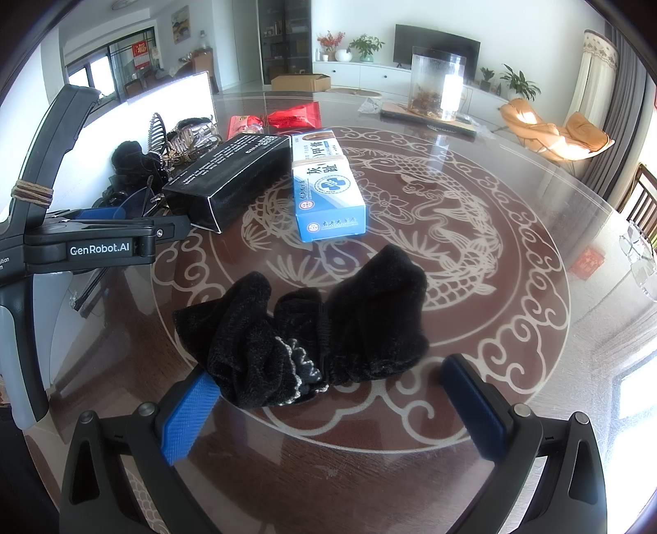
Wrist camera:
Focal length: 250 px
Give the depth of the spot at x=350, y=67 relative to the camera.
around 2.012 metres

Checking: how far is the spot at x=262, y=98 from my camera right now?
around 0.424 metres

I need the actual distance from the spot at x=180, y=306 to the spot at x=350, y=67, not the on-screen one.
around 3.005 metres

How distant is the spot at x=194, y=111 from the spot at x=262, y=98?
around 0.224 metres

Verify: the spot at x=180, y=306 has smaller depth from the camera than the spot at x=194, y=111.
yes

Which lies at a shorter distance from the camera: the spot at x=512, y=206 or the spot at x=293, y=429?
the spot at x=293, y=429

